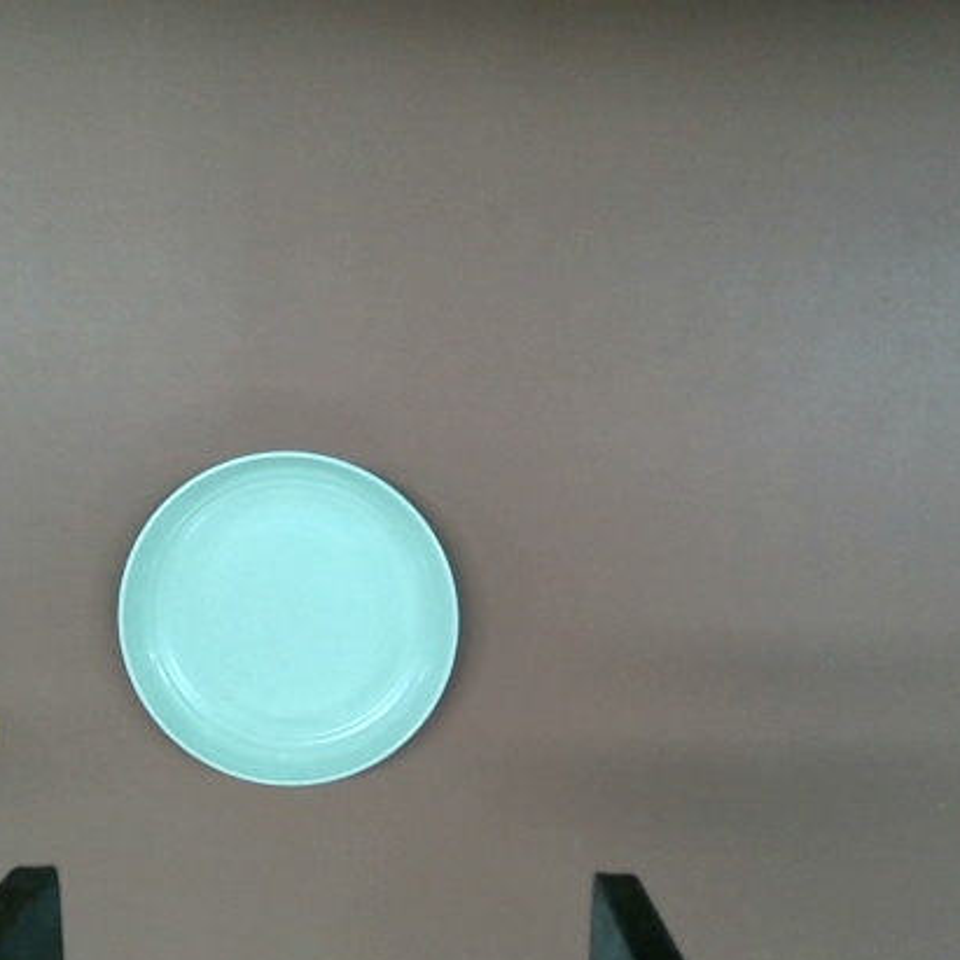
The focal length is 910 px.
> I want to know how far the blue plate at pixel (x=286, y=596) is from the camera. No need to be exact. Write numbers in words.
fifty-five centimetres
> The blue plate: left or right of the hand?
left
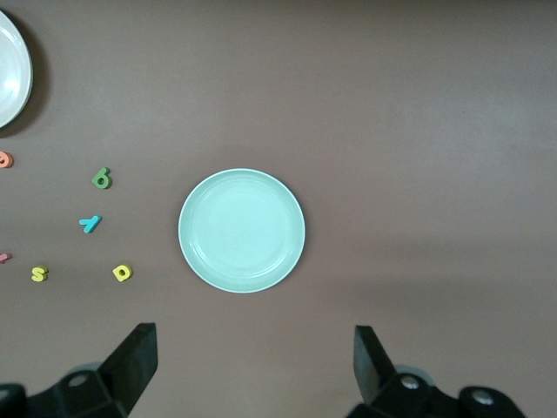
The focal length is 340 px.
> I want to know how far the blue plate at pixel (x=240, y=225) is from the camera. No need to be exact. Write numbers in words.
fifty-five centimetres
> The blue plate: left or right of the hand?
left
